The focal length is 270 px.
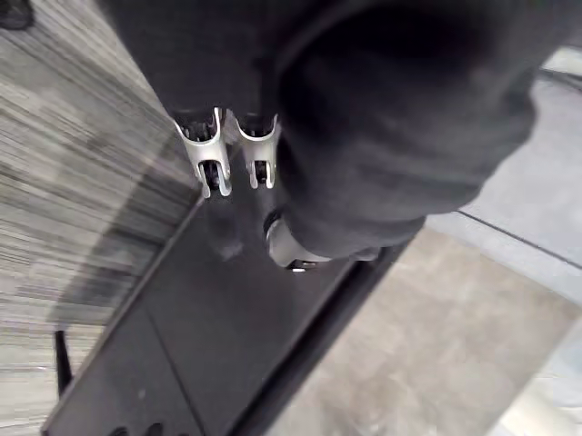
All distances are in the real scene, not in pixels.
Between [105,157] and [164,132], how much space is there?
0.470 feet

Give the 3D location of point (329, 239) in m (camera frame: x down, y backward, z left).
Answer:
(0.005, -0.111, -0.013)

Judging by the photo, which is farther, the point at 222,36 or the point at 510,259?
the point at 510,259

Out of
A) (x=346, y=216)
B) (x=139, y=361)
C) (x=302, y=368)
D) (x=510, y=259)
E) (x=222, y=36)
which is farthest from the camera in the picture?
(x=510, y=259)

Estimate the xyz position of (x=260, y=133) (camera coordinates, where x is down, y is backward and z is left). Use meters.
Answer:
(-0.035, -0.103, 0.014)

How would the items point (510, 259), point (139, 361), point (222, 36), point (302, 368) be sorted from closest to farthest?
point (222, 36) → point (302, 368) → point (139, 361) → point (510, 259)

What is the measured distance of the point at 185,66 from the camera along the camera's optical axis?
6.1 centimetres

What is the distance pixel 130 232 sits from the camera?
0.76m

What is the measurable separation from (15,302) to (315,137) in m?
0.93

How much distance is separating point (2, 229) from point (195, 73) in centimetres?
78.5

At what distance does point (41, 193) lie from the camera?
0.58m

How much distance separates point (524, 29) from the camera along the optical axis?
46mm

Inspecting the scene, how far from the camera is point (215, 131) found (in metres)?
0.10

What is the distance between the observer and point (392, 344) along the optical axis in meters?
0.62

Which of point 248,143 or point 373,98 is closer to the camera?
point 373,98

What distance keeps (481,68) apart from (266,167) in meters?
0.09

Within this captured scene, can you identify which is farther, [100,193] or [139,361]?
[100,193]

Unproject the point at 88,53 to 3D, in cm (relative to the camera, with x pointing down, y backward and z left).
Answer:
(-33.0, -51.6, 39.7)

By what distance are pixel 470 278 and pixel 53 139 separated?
0.94 meters

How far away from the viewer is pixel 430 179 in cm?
7.9

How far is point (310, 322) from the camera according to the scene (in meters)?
0.33

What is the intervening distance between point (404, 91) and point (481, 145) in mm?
30

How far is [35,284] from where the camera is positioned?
2.205ft
